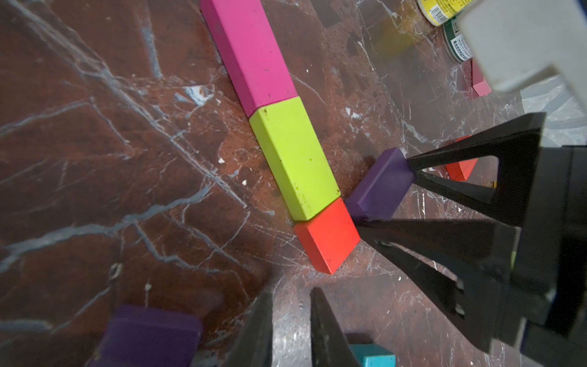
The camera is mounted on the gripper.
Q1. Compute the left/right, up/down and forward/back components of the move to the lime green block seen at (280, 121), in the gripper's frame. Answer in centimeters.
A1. 0.6 cm left, then 6.6 cm up, then 4.8 cm forward

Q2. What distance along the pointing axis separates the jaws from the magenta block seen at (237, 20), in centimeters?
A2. 6.4 cm

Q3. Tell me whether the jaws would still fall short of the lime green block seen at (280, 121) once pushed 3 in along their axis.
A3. No

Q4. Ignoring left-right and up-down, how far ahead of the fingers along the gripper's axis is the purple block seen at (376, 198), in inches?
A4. 2.3 in

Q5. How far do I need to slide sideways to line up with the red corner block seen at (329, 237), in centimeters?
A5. 2.1 cm right

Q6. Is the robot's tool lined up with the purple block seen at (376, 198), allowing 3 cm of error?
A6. No

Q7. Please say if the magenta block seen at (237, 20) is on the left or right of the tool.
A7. Left

